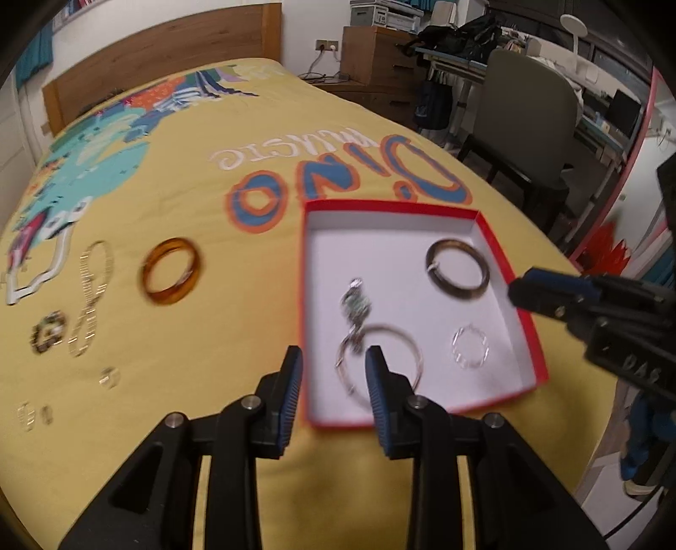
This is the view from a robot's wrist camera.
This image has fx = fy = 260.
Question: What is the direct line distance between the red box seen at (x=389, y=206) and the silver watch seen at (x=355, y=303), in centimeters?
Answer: 11.0 centimeters

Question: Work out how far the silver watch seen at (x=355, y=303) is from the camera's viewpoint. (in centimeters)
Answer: 22.7 centimeters

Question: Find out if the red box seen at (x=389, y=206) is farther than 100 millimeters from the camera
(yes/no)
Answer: yes

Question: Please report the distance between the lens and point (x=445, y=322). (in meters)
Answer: 0.223 meters

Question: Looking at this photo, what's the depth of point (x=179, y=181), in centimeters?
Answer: 32.0 centimeters

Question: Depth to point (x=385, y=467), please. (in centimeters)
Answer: 15.0 centimeters

